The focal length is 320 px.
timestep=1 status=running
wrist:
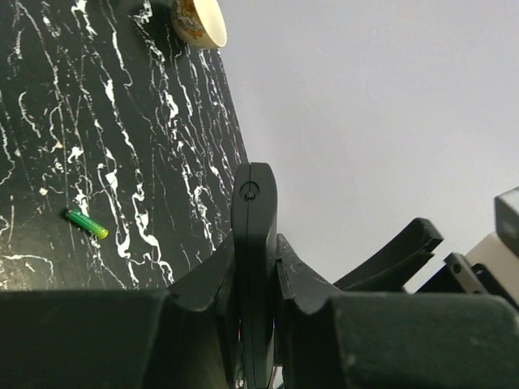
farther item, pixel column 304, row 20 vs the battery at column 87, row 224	pixel column 304, row 20
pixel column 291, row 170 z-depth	78.9 centimetres
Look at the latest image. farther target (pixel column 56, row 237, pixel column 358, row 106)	pixel column 358, row 106
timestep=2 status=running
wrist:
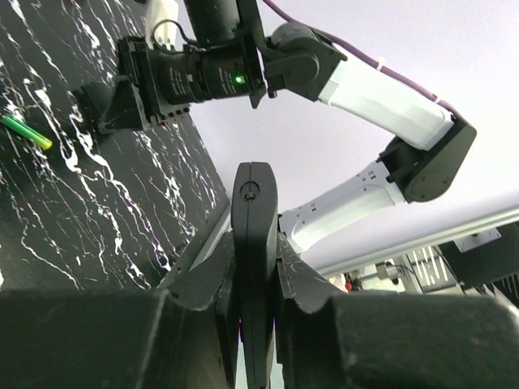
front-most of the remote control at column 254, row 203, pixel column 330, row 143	the remote control at column 254, row 203
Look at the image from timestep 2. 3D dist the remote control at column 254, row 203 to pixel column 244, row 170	1.3 centimetres
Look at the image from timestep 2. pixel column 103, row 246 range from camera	34.0 centimetres
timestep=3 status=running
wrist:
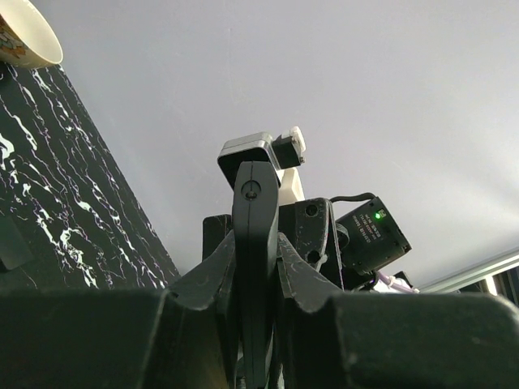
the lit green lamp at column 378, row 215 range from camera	27.2 centimetres
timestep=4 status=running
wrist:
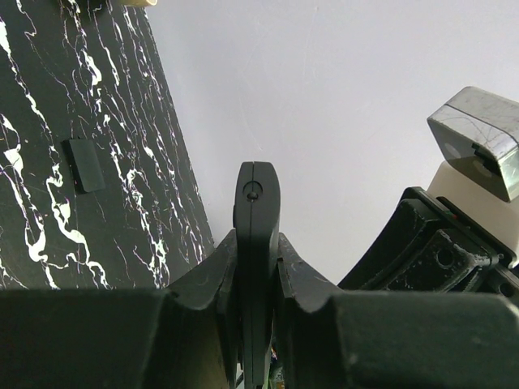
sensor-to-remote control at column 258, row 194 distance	9.5 centimetres
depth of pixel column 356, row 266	18.4 centimetres
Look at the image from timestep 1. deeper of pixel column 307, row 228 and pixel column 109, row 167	pixel column 307, row 228
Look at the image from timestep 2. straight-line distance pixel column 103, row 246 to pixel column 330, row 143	61.5 centimetres
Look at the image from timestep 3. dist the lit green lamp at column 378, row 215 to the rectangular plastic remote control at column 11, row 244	38.2 centimetres
